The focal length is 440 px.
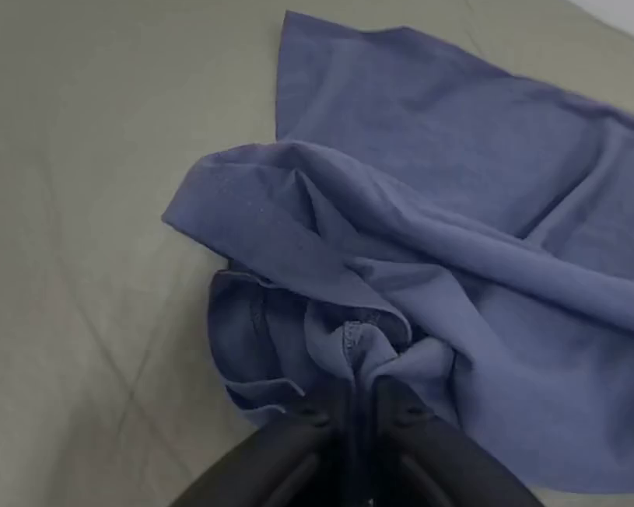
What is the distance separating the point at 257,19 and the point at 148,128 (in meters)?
0.152

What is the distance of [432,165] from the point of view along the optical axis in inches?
9.30

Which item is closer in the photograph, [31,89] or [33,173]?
[33,173]

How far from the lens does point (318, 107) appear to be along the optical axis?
0.243 metres

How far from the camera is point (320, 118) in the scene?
0.239 m

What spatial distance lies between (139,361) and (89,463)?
3.9 cm

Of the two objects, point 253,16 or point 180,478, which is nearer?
point 180,478

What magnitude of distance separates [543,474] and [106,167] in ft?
0.747

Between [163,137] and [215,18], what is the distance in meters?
0.141

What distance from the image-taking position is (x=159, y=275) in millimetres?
163

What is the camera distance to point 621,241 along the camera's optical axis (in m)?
0.233

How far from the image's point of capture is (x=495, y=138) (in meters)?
0.261

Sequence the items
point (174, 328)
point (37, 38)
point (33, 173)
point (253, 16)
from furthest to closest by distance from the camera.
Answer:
point (253, 16) → point (37, 38) → point (33, 173) → point (174, 328)

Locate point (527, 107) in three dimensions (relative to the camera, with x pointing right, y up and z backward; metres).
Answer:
(0.155, 0.106, -0.288)

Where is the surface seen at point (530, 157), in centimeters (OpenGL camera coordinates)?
(13.7, 6.0, -25.7)

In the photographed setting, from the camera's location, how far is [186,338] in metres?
0.151

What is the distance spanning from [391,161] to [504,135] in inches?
3.62

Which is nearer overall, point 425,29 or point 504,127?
point 504,127

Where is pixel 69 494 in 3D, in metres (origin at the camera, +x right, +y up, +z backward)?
(-0.077, -0.075, -0.111)

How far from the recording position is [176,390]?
140 millimetres

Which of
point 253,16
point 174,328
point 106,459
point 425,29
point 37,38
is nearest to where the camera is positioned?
point 106,459

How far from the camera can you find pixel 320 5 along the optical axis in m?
0.340

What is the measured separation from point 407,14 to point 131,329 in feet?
1.226
